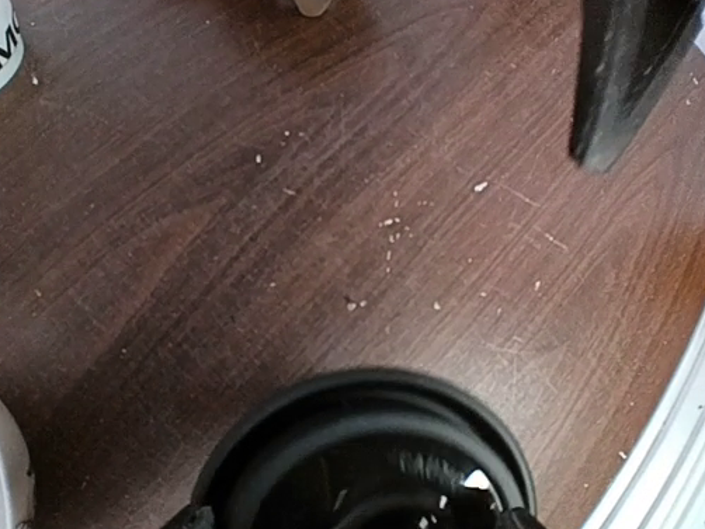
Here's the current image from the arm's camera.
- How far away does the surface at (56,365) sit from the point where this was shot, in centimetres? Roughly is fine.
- 19 cm
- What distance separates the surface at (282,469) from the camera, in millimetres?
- 86 mm
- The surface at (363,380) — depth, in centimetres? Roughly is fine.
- 10 cm
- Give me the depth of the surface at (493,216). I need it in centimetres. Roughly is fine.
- 26 cm
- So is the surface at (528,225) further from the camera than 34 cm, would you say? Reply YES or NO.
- NO
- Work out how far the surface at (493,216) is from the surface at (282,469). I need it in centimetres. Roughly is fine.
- 21 cm
